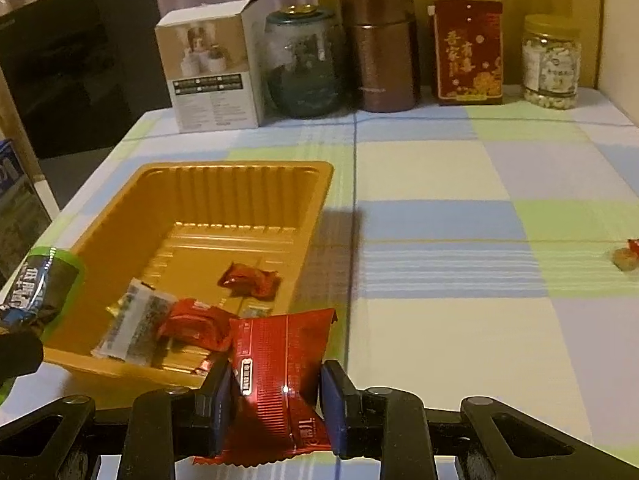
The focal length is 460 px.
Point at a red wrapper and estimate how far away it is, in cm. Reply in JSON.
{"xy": [278, 352], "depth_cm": 13.7}
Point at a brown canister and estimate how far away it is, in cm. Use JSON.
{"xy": [377, 10], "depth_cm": 56.2}
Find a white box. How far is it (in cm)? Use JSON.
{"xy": [207, 45], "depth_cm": 59.5}
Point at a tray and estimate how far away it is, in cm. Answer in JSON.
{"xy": [180, 222], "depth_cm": 49.9}
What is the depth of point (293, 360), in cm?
13.5
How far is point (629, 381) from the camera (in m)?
0.251
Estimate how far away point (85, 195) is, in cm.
60.0
